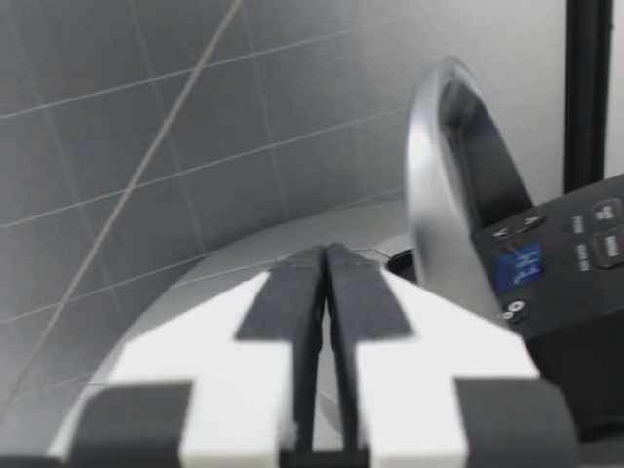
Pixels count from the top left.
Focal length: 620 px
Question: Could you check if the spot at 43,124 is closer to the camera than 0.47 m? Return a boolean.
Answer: true

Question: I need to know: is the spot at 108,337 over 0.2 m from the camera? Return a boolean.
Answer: true

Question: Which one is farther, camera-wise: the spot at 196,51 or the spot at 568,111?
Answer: the spot at 568,111

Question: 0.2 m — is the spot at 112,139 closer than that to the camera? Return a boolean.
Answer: false

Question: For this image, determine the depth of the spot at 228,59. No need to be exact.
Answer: 0.29 m

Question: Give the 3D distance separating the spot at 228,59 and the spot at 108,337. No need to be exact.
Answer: 0.15 m

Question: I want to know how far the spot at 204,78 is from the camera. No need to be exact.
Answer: 0.29 m

